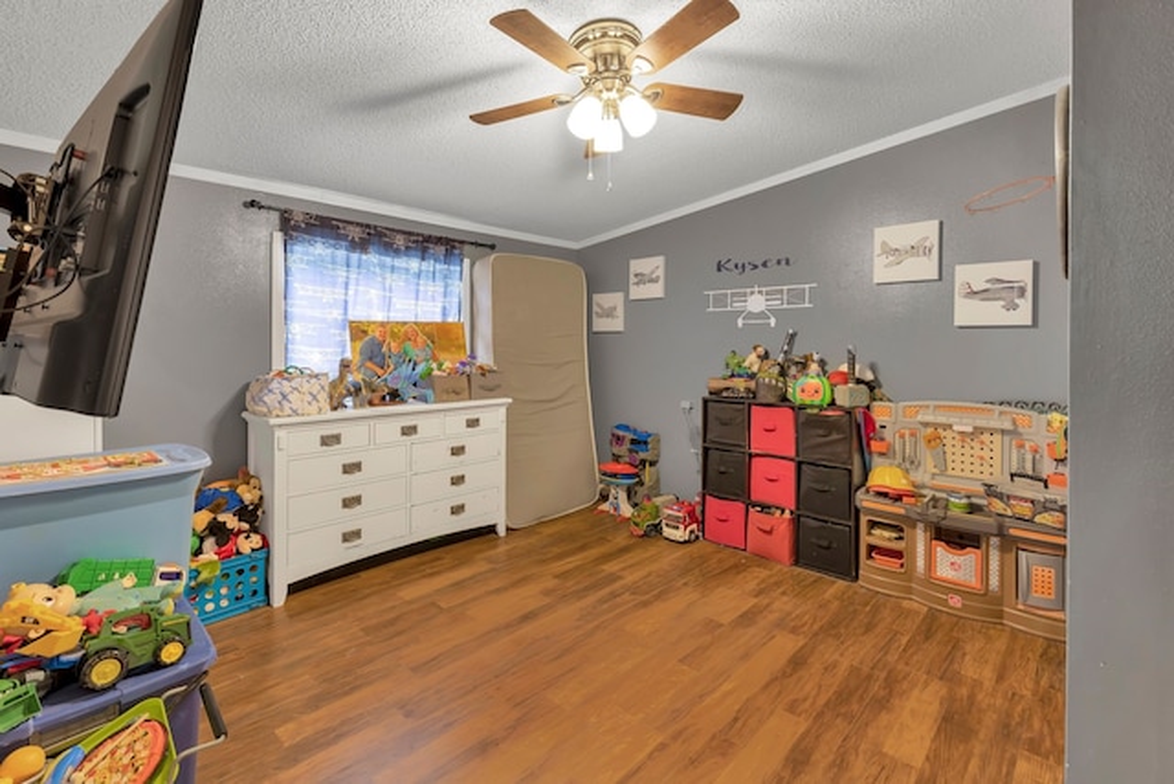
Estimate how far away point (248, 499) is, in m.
2.588
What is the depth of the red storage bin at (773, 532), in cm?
313.9
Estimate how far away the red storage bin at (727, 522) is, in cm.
338.1
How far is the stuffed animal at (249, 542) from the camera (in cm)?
251.9
